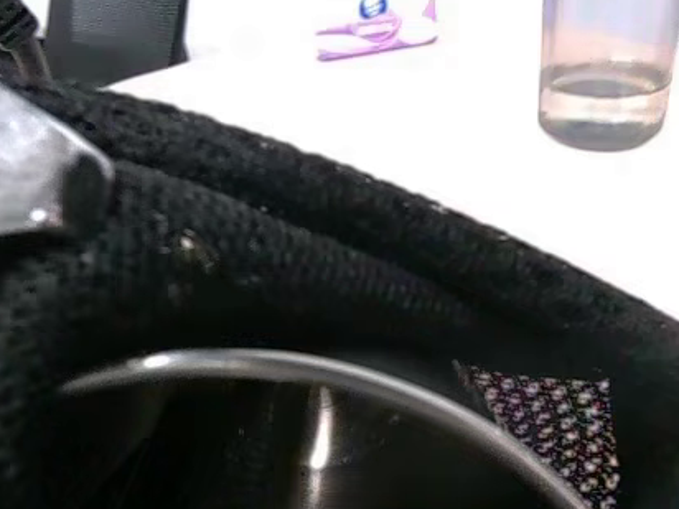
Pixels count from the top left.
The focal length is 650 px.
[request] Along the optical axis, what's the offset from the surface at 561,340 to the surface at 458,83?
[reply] The distance from the camera to the surface at 458,83 exceeds that to the surface at 561,340 by 18.2 in.
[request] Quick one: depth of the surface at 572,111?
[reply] The picture puts the surface at 572,111 at a depth of 15.2 in.
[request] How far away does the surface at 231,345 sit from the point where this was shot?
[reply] The picture puts the surface at 231,345 at a depth of 2.2 in.
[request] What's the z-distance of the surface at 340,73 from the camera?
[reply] The surface at 340,73 has a depth from the camera of 22.7 in.
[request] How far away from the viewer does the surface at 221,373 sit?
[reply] In camera coordinates, the surface at 221,373 has a depth of 2.2 in.
